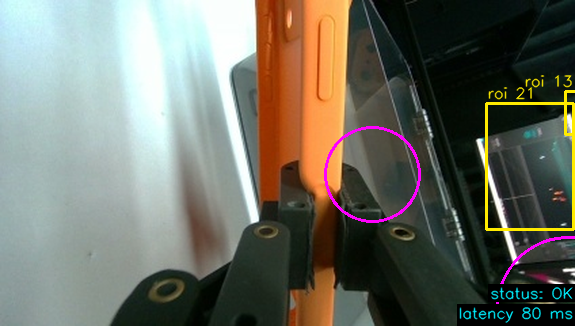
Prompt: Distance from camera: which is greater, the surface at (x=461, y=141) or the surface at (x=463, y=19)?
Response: surface at (x=461, y=141)

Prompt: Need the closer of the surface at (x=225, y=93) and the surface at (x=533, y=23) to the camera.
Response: surface at (x=225, y=93)

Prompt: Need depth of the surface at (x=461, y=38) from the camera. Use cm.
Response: 107.7

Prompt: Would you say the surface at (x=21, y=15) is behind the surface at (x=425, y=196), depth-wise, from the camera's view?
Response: no

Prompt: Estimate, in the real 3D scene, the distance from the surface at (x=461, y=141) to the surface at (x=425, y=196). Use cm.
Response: 114.6

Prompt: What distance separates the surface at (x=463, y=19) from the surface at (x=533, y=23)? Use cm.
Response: 24.3

